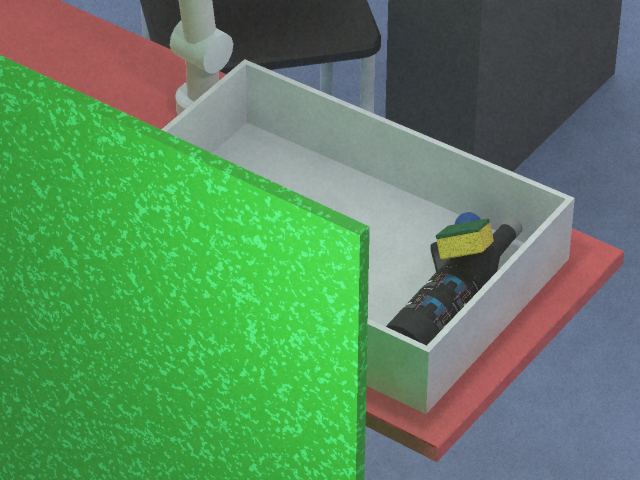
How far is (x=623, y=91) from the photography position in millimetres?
5331

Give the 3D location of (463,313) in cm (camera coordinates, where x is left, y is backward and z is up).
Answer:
(-20.0, -337.2, -10.3)

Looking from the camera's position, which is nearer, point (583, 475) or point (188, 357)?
point (188, 357)

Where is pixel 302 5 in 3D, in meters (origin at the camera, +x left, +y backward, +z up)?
(0.035, -4.785, 0.465)

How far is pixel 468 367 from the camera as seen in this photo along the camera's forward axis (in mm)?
3460

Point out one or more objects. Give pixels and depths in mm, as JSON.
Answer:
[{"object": "sponge", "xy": [464, 239], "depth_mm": 3443}]

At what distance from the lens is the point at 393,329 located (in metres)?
3.422

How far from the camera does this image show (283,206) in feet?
9.525

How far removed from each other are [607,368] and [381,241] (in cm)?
113.2

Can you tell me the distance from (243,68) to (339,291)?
0.949 metres

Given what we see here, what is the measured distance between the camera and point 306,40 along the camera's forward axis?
469.7 centimetres

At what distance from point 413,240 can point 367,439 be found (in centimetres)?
93.5

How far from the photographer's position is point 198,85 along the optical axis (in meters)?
3.847

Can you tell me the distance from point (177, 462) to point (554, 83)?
1998 mm

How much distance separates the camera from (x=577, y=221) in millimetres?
4998

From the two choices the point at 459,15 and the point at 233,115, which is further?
the point at 459,15

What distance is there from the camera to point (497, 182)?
3.624m

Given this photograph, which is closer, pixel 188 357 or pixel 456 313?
pixel 188 357
